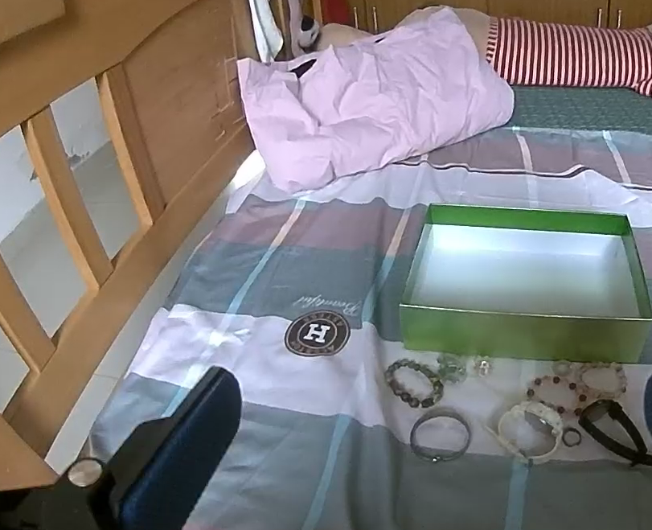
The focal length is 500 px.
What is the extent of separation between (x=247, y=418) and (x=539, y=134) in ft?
2.61

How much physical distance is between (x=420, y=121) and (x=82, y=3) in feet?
2.08

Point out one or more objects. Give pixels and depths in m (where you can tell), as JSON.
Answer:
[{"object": "dark bead bracelet", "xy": [412, 380]}, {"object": "red bead bracelet", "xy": [557, 392]}, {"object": "black band", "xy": [611, 431]}, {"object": "striped plush toy", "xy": [609, 57], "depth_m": 1.064}, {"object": "open green box", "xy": [525, 334], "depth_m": 0.491}, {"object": "metal bangle", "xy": [438, 435]}]

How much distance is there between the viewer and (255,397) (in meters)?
0.55

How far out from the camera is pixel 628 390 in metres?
0.45

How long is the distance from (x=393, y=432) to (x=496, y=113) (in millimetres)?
727

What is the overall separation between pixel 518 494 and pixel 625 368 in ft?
0.66

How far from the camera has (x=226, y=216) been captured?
0.85 metres

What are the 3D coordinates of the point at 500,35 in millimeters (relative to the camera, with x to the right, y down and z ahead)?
(443, -612, 1153)

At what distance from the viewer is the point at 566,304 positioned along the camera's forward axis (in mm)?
564

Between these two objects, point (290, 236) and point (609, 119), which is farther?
point (609, 119)

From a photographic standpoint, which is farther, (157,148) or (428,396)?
(157,148)

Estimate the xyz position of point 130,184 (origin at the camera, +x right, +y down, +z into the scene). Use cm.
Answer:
(-27.9, -10.5, 65.1)

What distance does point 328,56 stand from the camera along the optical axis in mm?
904

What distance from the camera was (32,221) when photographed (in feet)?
5.75

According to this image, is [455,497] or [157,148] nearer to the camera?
[455,497]

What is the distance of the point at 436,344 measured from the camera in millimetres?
541

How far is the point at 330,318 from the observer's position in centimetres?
62.5
